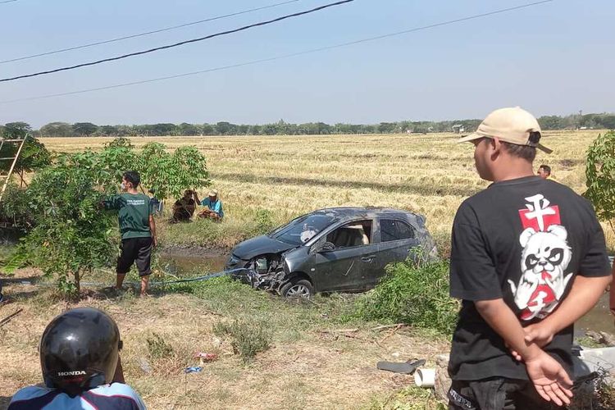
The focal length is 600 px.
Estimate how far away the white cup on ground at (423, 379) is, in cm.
500.0
